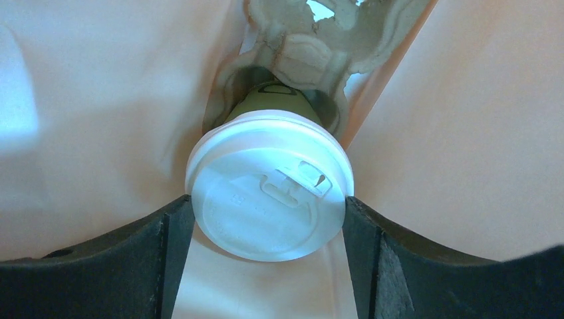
In which direction, rightward or leftward from the camera, would a sideways sweep of the white lid bring it into contact with the brown cup carrier? rightward
If a flashlight at the brown cup carrier were aimed straight at the white lid, which way across the photo would its beam point, right or left? left
With y growing downward, would a filter keeping objects whose y is smaller than the y of the brown cup carrier keep the white lid? no
If the picture were flipped upside down, would the brown cup carrier be below the white lid? yes
If the rule is 'grab the brown cup carrier unless it is farther from the camera than the white lid', should the brown cup carrier be grabbed? no
